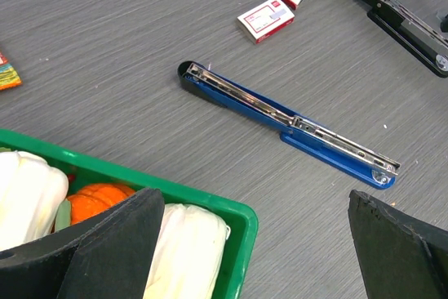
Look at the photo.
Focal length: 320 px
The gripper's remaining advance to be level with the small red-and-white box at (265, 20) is 317 millimetres.
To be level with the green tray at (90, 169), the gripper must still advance 85 millimetres.
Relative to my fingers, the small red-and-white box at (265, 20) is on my right.
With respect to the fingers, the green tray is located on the left.
